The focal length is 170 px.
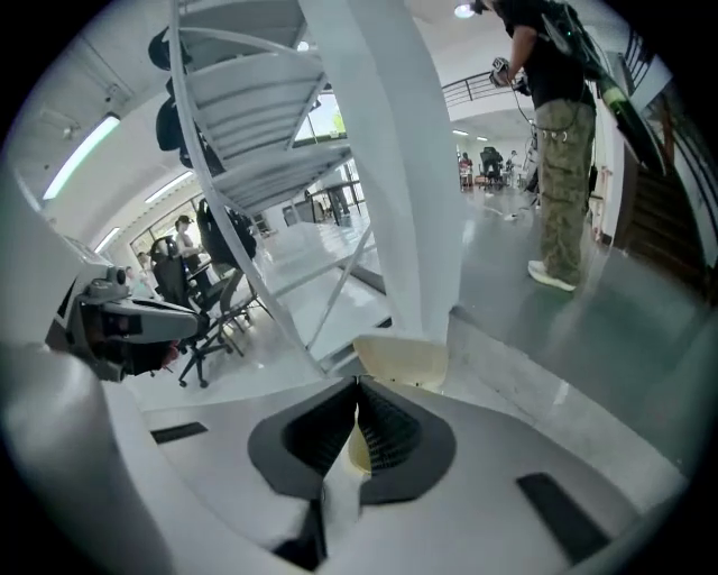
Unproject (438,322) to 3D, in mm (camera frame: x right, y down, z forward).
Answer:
(333, 148, 682)

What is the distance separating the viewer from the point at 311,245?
101.3 cm

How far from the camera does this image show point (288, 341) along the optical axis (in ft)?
4.188

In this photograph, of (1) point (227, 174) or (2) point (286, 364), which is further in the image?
(2) point (286, 364)

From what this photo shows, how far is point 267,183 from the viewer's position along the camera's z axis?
0.723 meters

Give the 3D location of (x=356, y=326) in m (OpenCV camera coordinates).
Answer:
(-0.026, 0.218, 0.962)

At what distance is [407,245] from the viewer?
48.5cm

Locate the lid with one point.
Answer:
(403, 358)

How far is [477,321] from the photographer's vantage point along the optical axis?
24.50 inches

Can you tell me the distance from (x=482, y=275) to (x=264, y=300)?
1089mm

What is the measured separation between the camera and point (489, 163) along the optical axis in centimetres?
359.0

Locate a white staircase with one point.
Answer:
(252, 125)

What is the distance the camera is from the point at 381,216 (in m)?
0.521

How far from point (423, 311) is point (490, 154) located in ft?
19.840

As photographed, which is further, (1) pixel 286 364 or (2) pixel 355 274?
(2) pixel 355 274

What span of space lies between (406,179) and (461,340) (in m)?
0.708

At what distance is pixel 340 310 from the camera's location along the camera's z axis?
1111 mm

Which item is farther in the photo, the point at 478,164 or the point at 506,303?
the point at 478,164

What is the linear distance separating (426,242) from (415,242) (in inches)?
1.74
